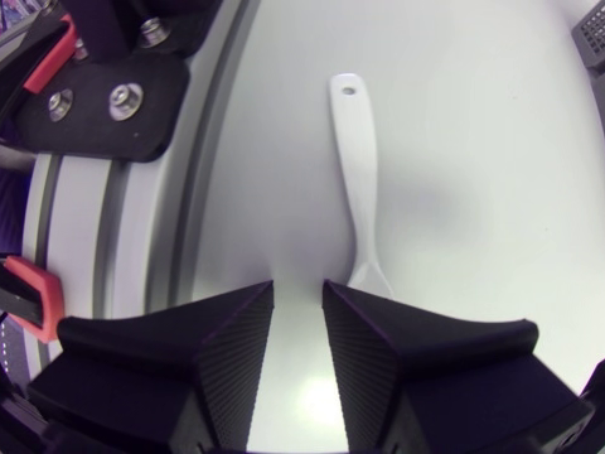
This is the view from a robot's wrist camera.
depth reading for the spot at [417, 44]: 12 centimeters
depth at the spot at [311, 439]: 11 centimeters
the spot at [124, 389] depth (from camera): 4 centimeters
